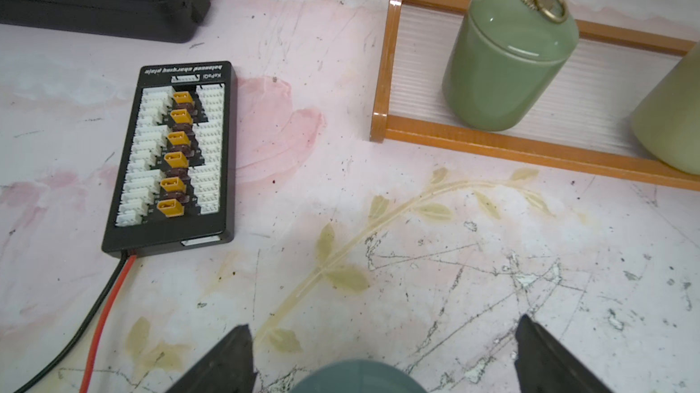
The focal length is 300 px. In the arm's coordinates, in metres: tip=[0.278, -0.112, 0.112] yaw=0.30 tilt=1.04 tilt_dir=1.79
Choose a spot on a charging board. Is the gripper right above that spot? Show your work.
Charging board: at (173, 151)
Going straight down, the gripper lands at: (364, 359)
Gap right in the image: about -0.137 m
Gap up in the image: about 0.116 m
Image right, in the arm's axes = (cos(yaw), sin(yaw)) = (cos(0.30), sin(0.30)) = (0.955, 0.296)
Image up, in the arm's axes = (-sin(yaw), cos(yaw)) = (-0.296, 0.955)
Move = gap right * image right + gap up * image up = -0.137 * (0.955, 0.296) + 0.116 * (-0.296, 0.955) = (-0.165, 0.070) m
New position = tip + move = (0.278, -0.112) + (-0.165, 0.070) = (0.113, -0.042) m
Distance to move = sqrt((-0.165)^2 + 0.070^2) = 0.179 m
Lined up (within 0.02 m)? 0.179 >= 0.02, so no
